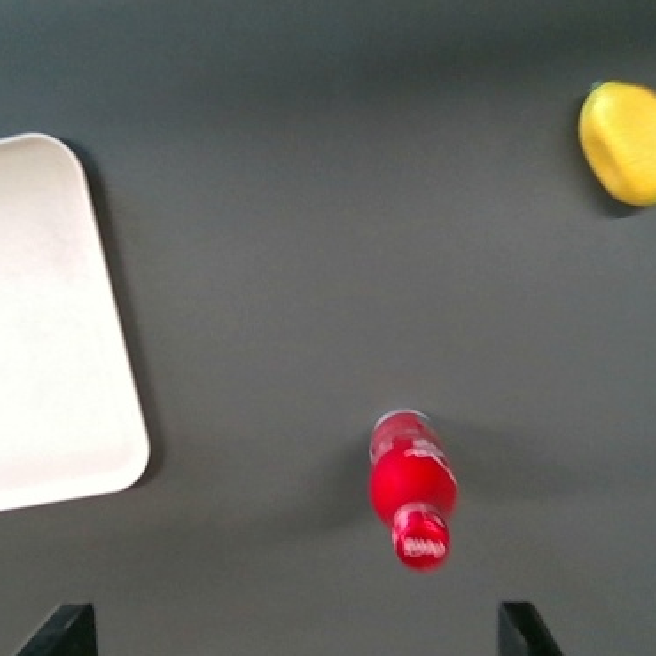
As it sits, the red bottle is 187 mm tall.
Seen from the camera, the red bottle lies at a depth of 357 mm.
